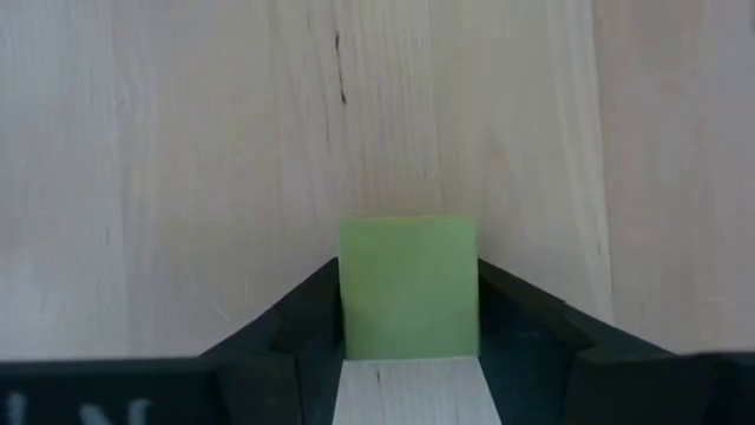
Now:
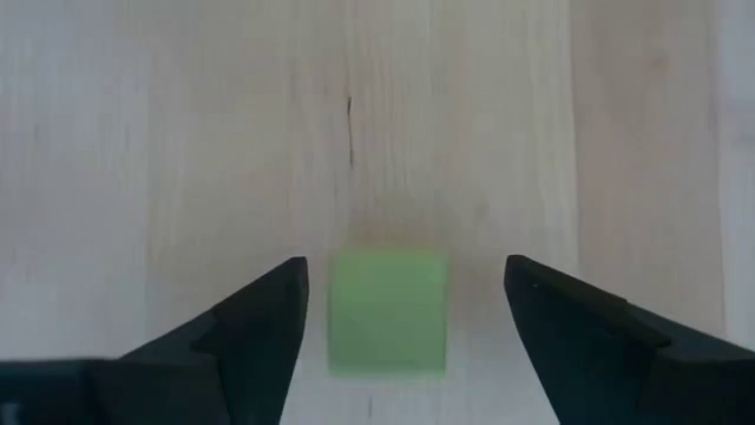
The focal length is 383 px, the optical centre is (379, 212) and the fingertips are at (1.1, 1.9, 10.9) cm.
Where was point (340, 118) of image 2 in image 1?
[327, 54]
